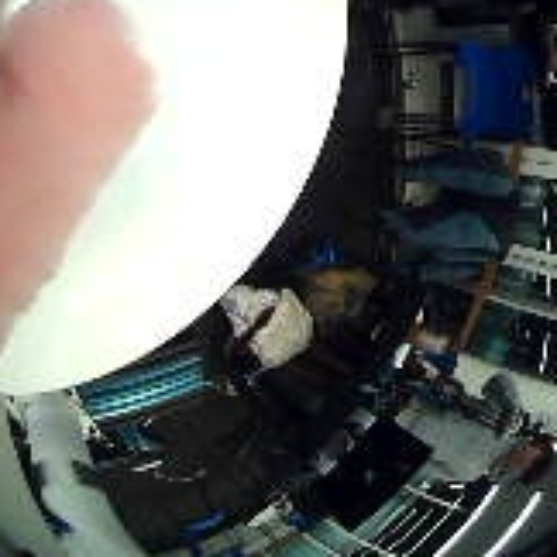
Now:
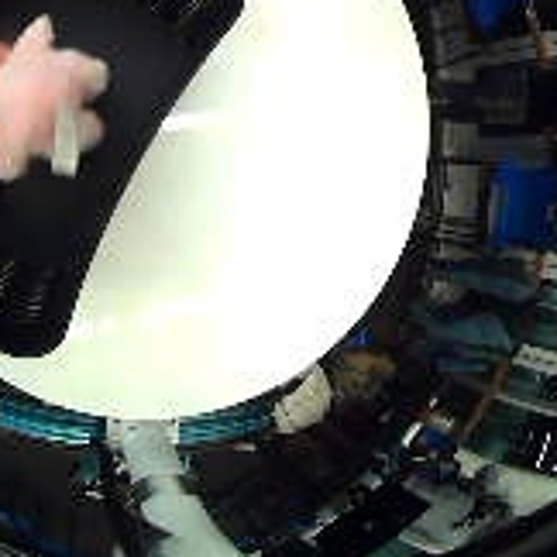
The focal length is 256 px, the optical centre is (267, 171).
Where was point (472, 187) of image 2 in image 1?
[434, 81]
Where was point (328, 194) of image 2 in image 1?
[147, 36]
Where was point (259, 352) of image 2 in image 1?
[102, 301]
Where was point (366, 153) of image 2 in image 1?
out of view
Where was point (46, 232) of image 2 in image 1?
out of view
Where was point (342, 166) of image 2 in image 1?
out of view
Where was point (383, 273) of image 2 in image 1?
[300, 162]
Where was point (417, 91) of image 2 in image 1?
out of view
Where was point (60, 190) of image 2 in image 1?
out of view
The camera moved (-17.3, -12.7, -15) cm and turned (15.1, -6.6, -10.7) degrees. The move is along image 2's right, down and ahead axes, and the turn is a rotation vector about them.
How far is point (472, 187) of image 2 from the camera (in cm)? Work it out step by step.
In image 1: (434, 81)
Lens distortion: too large to triangulate
Depth by eye: about 216.6 cm
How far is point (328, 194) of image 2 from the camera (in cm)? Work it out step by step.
In image 1: (147, 36)
Lens distortion: too large to triangulate
Depth by eye: about 41.8 cm
